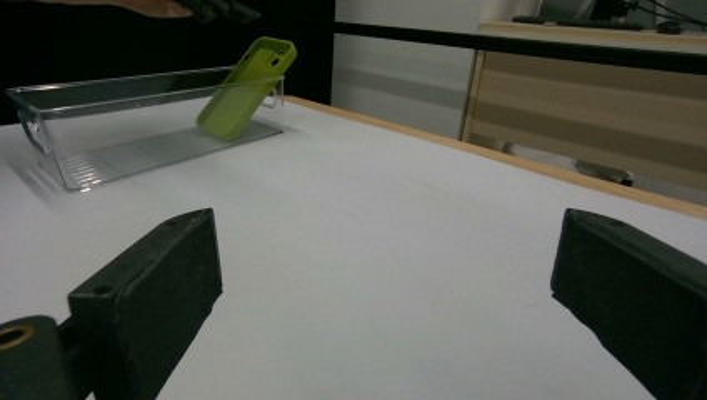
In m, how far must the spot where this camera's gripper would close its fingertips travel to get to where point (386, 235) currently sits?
0.171

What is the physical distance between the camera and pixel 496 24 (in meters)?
1.331

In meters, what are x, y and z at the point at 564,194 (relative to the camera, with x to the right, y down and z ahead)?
(0.212, -0.006, 0.362)

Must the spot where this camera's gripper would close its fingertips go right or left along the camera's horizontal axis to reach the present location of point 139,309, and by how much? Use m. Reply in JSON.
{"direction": "left", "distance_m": 0.044}

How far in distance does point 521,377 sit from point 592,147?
1364 millimetres

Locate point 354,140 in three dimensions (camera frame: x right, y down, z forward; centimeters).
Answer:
(0.2, -7.7, 47.2)

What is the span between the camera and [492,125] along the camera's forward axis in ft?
4.846

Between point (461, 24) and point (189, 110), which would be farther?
point (461, 24)

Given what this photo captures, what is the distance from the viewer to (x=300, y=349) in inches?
7.28

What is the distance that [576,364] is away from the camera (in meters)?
0.185

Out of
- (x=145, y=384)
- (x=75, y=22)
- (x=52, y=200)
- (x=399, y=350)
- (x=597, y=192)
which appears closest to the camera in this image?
(x=145, y=384)

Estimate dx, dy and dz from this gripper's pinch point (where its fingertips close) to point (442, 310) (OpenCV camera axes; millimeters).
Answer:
(44, 59, 102)

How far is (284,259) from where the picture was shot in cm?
25.0

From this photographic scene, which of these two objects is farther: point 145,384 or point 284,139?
point 284,139

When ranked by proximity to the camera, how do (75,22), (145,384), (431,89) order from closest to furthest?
(145,384) < (75,22) < (431,89)

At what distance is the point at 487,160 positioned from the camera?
0.431m

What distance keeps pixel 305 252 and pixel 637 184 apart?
2.102m

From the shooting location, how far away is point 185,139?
15.02 inches

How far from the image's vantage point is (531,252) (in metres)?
0.271

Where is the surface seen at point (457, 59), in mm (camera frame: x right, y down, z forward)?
(419, -562, 1443)

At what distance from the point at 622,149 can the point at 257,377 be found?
143.9cm

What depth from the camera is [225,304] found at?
0.210m

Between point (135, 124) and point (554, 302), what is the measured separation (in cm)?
37.0

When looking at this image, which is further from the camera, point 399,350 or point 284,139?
point 284,139

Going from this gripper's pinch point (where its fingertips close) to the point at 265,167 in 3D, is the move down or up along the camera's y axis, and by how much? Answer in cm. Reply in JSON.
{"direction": "up", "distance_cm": 4.1}

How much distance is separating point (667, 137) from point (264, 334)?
4.645 ft

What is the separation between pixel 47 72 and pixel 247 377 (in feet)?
3.579
